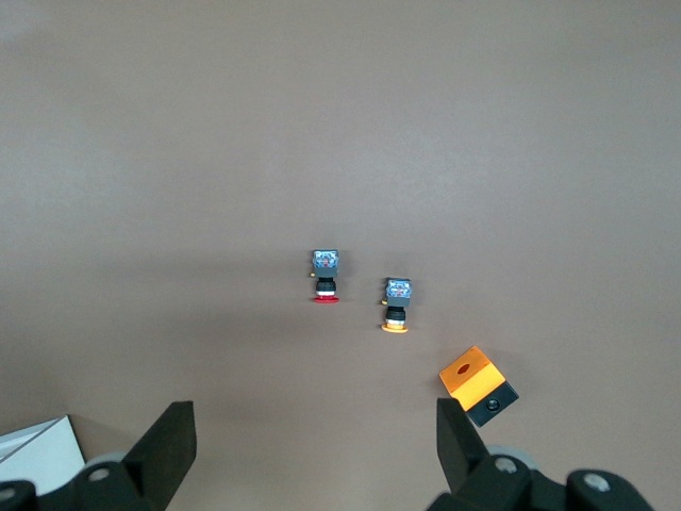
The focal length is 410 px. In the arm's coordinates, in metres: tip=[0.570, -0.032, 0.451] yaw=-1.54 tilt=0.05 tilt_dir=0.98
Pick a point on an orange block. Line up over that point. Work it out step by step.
Orange block: at (469, 380)
Going straight down, the gripper lands at: (344, 270)
Error right in the image ~ 0.170 m
Error up in the image ~ -0.145 m
Image right, in the arm's axes = (cos(yaw), sin(yaw)) = (cos(-1.54), sin(-1.54)) = (0.031, -1.000)
Image up, in the arm's axes = (-sin(yaw), cos(yaw)) = (1.000, 0.031)
Move = error right * image right + error up * image up = 0.170 * (0.031, -1.000) + (-0.145) * (1.000, 0.031) = (-0.140, -0.174) m
Target = tip + move = (0.570, -0.032) + (-0.140, -0.174) = (0.430, -0.206) m
Length of the move = sqrt((-0.140)**2 + (-0.174)**2) = 0.223 m
Lined up to begin with (within 0.02 m)? 0.223 >= 0.02, so no
